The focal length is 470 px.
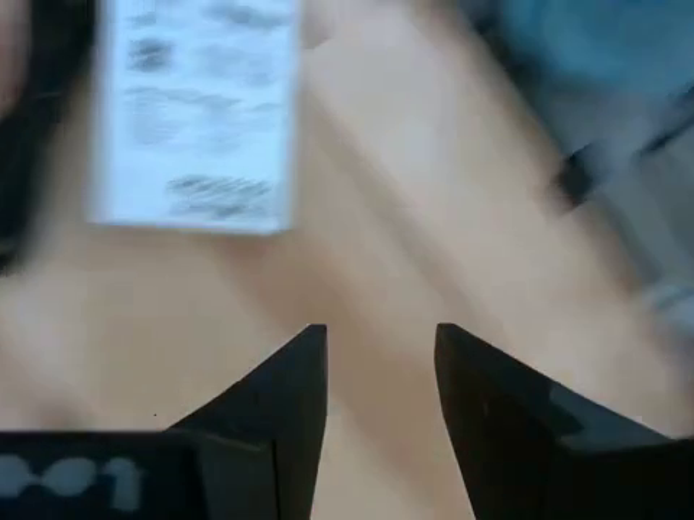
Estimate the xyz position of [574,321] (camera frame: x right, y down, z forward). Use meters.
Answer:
(0.155, 0.042, 0.319)

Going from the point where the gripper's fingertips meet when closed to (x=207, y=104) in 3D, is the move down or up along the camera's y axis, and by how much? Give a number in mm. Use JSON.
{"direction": "up", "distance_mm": 91}

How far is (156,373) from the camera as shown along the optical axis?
0.21 m

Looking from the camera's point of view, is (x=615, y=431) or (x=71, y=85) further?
(x=71, y=85)

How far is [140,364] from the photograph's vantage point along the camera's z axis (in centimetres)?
20.5

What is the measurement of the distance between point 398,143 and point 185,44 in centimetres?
13.4

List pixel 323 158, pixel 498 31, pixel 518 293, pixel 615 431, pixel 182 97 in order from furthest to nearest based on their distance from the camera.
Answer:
pixel 498 31, pixel 518 293, pixel 323 158, pixel 182 97, pixel 615 431

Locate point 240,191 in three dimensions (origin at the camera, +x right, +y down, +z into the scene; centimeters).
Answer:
(-5.0, -3.2, 22.0)

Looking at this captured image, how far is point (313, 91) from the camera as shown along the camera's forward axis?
27.3 centimetres

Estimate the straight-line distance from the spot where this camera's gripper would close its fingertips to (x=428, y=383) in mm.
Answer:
165

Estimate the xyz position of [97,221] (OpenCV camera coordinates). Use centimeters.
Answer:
(-11.3, -1.7, 21.1)

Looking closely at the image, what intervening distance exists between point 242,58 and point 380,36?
0.12m

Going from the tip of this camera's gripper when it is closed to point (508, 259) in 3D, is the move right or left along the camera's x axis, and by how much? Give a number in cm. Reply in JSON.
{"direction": "right", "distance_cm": 9.6}

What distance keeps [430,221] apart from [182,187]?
14.6cm

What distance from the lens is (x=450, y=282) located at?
0.28m

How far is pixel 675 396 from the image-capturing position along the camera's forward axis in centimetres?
34.6

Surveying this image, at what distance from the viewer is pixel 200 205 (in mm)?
212

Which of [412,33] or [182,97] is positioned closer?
[182,97]

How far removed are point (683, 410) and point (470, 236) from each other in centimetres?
22.0

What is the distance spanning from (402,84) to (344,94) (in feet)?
0.14

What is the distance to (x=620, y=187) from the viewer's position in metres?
0.36

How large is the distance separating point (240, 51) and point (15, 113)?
99 millimetres

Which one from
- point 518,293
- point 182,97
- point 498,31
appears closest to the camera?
point 182,97

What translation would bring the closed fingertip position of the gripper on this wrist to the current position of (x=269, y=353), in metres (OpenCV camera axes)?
(-0.048, 0.026, 0.120)

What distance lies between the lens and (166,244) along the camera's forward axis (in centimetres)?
22.1

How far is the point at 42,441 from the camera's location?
3.6 cm
